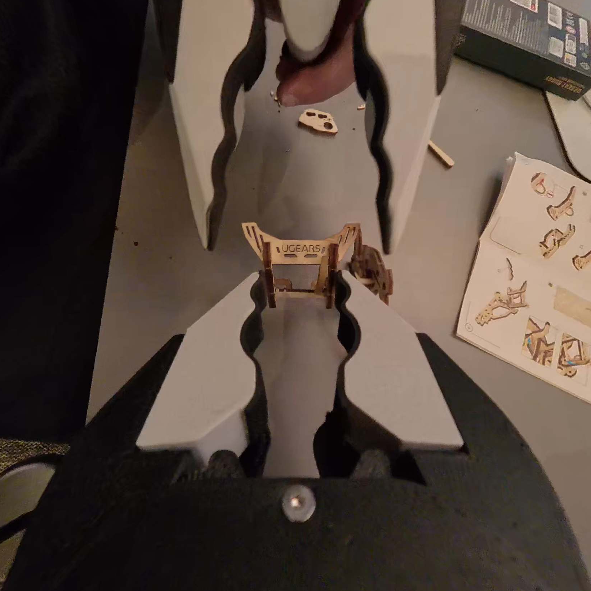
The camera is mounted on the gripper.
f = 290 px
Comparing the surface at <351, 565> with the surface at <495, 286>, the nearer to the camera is the surface at <351, 565>.
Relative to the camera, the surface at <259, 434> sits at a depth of seventeen centimetres.
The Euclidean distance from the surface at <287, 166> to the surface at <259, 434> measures nineteen centimetres.
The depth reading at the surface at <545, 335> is twenty-two centimetres.
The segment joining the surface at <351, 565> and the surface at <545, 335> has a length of twenty-five centimetres.
